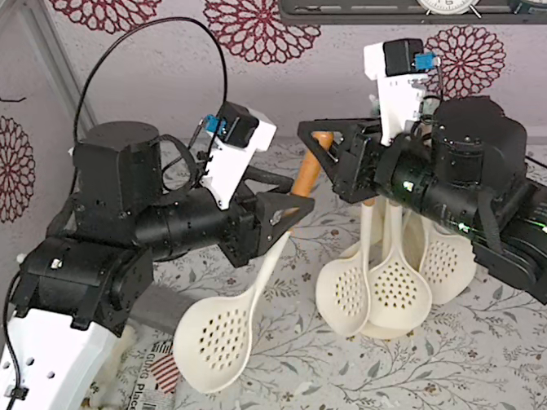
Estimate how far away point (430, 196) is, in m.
0.512
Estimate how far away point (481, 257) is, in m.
0.493
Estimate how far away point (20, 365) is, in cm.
42.5
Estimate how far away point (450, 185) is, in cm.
47.9
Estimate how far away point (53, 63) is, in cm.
109.3
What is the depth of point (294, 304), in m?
1.005
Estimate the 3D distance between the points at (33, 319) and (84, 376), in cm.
5.6
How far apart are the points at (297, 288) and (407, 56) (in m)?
0.594
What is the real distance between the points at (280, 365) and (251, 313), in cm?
27.4
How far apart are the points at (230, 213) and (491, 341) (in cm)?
56.3
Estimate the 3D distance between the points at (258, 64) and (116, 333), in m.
0.748
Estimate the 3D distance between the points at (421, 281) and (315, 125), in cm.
35.7
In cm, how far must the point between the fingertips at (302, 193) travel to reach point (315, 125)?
9.7
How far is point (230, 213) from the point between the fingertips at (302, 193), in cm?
10.6
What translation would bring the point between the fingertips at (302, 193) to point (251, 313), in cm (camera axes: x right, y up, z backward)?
-6.2, -13.7, -4.6
